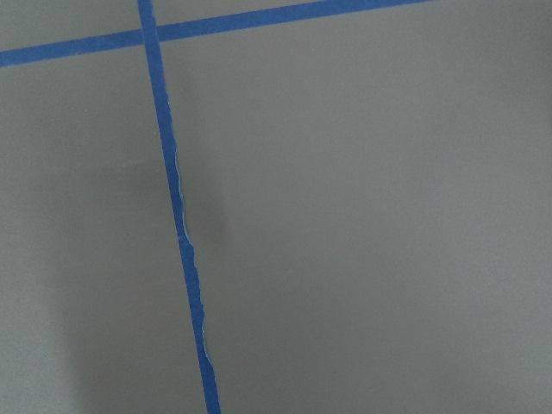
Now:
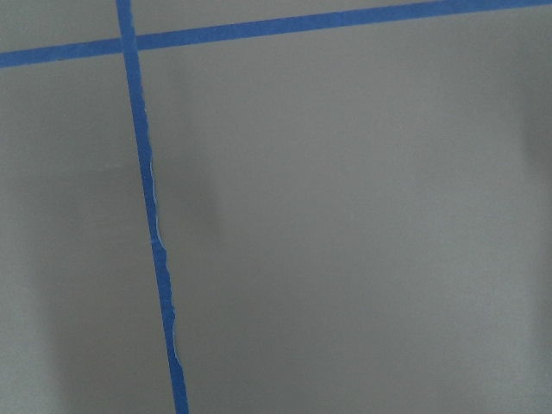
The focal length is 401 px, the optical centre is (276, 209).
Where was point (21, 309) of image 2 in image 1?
[47, 310]
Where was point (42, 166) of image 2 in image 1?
[65, 164]
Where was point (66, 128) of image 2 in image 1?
[88, 123]
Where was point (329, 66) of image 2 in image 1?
[358, 51]
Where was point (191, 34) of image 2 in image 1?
[214, 22]
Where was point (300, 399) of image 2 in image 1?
[334, 397]
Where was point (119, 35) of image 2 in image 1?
[140, 26]
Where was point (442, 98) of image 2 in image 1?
[475, 81]
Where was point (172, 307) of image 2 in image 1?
[201, 305]
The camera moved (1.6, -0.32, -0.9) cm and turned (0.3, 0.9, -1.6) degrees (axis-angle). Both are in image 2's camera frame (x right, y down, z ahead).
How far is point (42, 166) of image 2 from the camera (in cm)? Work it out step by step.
Same point in image 1: (65, 164)
Lens distortion: small
Without the rotation = (65, 164) rotated by (-0.3, -0.9, 1.6) degrees = (58, 160)
Shift in x = 58 − 42 = 16 px
Pixels from centre = 58 − 276 = -218 px
Depth = (focal length × move right − pixels from centre × move ahead) / shift = (401 × 1.6 − (-218) × (-0.9)) / 16 = (641.6 − 196.2) / 16 = 445.4 / 16 = 27.8 cm
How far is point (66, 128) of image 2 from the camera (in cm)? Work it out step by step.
Same point in image 1: (88, 123)
Lens distortion: small
Without the rotation = (88, 123) rotated by (-0.3, -0.9, 1.6) degrees = (83, 119)
Shift in x = 83 − 66 = 17 px
Pixels from centre = 83 − 276 = -193 px
Depth = (focal length × move right − pixels from centre × move ahead) / shift = (401 × 1.6 − (-193) × (-0.9)) / 17 = (641.6 − 173.7) / 17 = 467.9 / 17 = 27.5 cm
